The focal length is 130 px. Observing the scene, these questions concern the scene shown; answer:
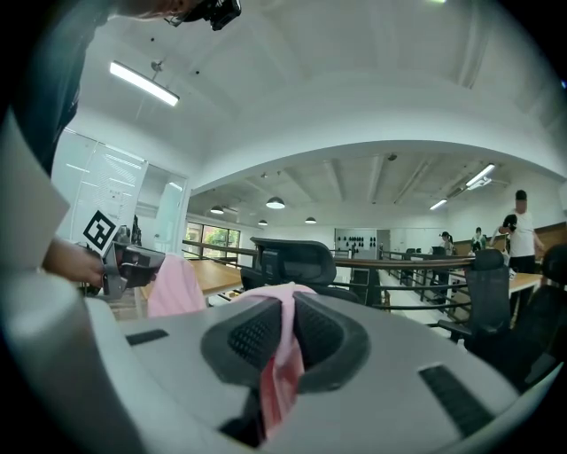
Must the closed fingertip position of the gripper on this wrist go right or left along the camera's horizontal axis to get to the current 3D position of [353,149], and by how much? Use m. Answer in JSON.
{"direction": "right", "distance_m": 0.803}

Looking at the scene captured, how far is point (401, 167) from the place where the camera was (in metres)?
3.38

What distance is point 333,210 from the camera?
6570 millimetres

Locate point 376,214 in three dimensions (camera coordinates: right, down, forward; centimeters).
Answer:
(430.7, -53.8, 571.1)

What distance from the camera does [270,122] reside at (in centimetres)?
202.6

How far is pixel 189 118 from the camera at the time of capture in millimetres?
2319

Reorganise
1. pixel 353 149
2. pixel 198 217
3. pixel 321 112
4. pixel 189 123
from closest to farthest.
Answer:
pixel 353 149 < pixel 321 112 < pixel 189 123 < pixel 198 217

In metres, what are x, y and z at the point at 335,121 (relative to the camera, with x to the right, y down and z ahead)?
(0.645, -1.361, 1.446)

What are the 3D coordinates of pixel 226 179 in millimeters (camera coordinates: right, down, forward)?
(-1156, -885, 2385)

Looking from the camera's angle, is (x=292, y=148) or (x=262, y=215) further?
(x=262, y=215)

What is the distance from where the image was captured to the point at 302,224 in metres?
6.96

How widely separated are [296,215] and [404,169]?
205.52 inches

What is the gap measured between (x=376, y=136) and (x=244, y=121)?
2626 millimetres

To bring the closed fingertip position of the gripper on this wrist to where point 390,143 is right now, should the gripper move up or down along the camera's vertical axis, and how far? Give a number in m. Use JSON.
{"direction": "up", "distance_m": 0.961}

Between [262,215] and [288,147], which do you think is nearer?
[288,147]

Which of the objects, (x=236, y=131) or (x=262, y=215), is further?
(x=262, y=215)

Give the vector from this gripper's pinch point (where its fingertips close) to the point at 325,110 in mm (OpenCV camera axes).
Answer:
(579, -1726, 1445)

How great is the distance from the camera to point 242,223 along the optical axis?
22.536ft

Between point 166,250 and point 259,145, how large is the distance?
3096 mm

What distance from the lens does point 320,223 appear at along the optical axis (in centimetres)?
666.7

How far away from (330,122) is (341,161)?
2.95m

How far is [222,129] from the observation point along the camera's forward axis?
2802 mm

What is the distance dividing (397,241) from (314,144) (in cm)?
635.9

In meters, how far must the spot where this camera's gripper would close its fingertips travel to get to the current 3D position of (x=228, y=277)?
1.23

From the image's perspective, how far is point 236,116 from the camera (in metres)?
2.51

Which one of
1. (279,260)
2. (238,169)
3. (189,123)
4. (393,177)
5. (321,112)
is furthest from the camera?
(393,177)

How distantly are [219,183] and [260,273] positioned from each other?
8.601 ft
